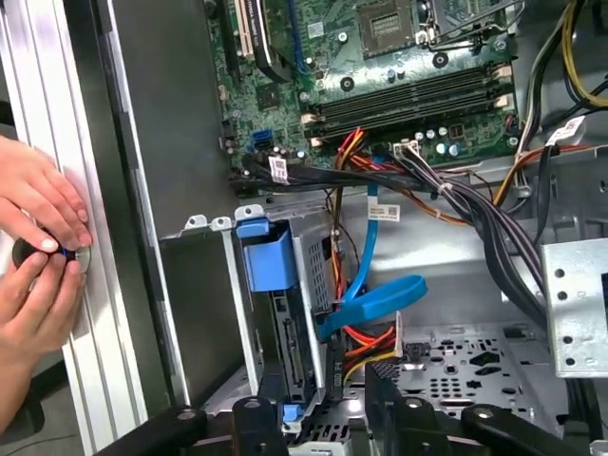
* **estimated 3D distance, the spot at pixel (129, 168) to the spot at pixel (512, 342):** 30 centimeters
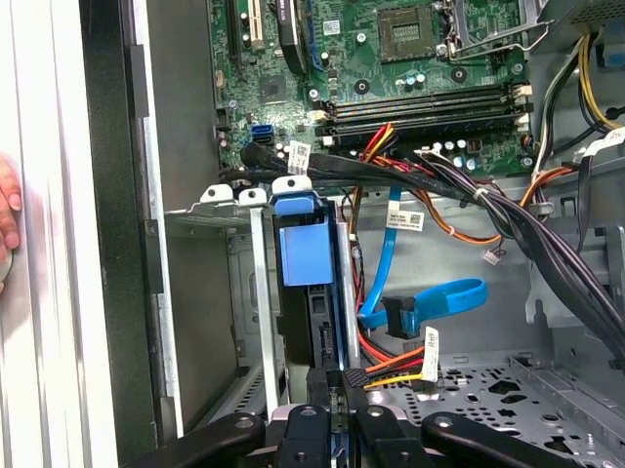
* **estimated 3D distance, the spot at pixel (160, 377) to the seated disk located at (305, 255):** 8 centimeters
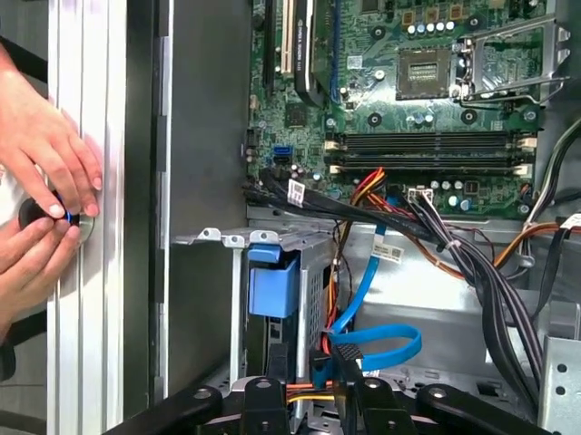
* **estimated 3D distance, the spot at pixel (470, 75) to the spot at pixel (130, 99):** 25 centimeters
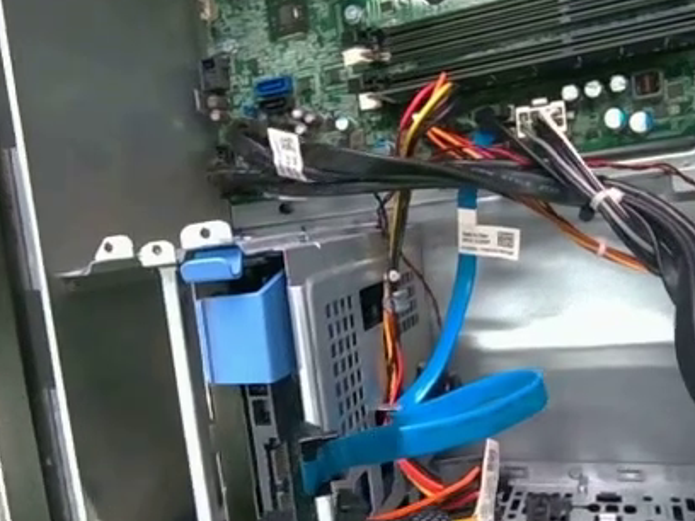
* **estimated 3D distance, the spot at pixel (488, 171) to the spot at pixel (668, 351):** 13 centimeters
